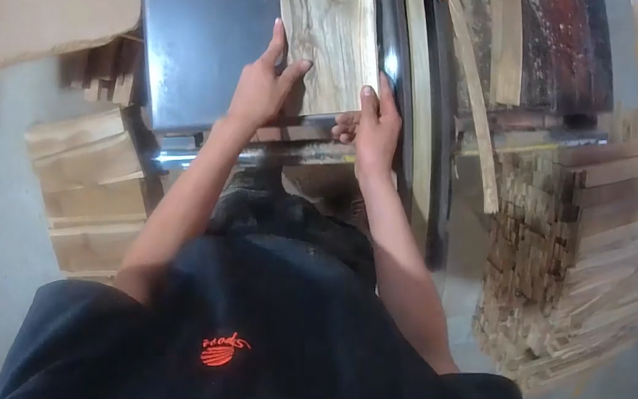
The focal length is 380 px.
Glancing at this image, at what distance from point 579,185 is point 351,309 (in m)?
0.846

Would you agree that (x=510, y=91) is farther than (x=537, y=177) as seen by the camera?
No

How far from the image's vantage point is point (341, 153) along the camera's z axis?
628 mm

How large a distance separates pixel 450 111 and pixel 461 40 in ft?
0.406

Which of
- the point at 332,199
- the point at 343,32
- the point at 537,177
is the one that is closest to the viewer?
the point at 343,32

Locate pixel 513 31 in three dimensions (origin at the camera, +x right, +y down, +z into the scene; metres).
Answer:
(0.332, -0.252, 0.518)

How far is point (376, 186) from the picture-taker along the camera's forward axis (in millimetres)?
497

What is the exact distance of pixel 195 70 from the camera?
0.545 meters

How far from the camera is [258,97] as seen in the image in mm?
469

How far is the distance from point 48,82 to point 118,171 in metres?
0.615

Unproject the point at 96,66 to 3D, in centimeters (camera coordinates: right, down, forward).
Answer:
(-78.0, -46.2, 111.4)

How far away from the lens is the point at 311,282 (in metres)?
0.368

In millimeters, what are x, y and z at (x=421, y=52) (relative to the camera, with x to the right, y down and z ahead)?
(151, -199, 493)

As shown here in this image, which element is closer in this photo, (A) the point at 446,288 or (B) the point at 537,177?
(B) the point at 537,177

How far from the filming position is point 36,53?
0.517 m

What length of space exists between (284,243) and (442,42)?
363mm

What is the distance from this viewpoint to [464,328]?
1.522 meters

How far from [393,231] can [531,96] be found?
0.365 m

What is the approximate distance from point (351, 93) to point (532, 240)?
89.6cm

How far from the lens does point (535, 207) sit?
1070 mm

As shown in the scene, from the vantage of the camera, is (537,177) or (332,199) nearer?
(537,177)

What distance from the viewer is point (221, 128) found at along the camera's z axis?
0.465m

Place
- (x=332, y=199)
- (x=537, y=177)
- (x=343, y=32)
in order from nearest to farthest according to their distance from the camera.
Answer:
(x=343, y=32) < (x=537, y=177) < (x=332, y=199)
